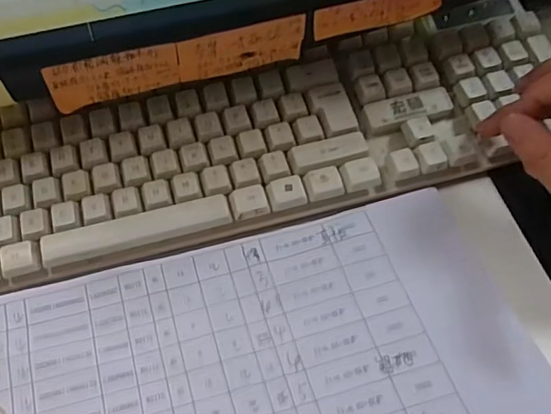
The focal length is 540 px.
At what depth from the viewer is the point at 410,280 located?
32.3cm

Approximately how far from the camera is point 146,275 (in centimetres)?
31.6

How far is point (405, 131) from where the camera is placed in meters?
0.359

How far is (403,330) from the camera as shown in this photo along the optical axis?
0.308 m

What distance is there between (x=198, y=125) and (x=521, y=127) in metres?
0.184

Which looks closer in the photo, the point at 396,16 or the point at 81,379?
the point at 81,379

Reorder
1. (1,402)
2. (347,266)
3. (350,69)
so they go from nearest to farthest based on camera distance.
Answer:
(1,402) < (347,266) < (350,69)

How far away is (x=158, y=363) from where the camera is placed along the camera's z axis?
0.295 metres

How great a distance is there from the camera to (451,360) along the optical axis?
0.298m

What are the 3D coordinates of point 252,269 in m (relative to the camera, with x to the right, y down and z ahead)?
(-0.016, 0.037, 0.324)

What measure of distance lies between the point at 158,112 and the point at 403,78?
16.3 cm

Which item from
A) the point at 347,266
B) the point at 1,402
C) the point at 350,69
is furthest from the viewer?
the point at 350,69

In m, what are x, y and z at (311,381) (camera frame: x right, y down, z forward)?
(0.018, 0.093, 0.294)

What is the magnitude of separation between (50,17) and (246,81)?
0.432ft

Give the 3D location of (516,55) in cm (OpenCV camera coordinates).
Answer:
(15.6, -10.0, 37.6)

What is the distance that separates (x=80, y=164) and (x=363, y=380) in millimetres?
208

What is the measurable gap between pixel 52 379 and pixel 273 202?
16.2cm

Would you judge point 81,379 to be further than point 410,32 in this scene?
No

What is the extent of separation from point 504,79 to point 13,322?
0.344m

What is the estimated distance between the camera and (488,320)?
12.12 inches

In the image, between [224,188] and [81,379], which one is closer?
[81,379]

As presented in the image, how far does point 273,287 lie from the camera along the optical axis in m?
0.319

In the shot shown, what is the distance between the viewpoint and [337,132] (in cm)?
34.9
